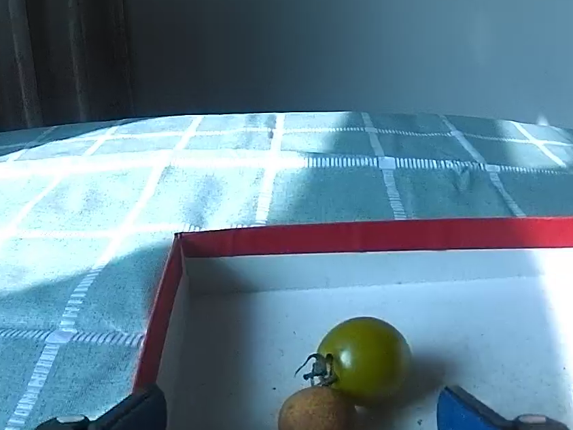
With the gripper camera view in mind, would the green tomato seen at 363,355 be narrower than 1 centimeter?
no
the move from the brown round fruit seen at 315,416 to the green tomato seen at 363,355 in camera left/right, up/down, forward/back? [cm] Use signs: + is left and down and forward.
[-1.7, -1.8, 1.4]
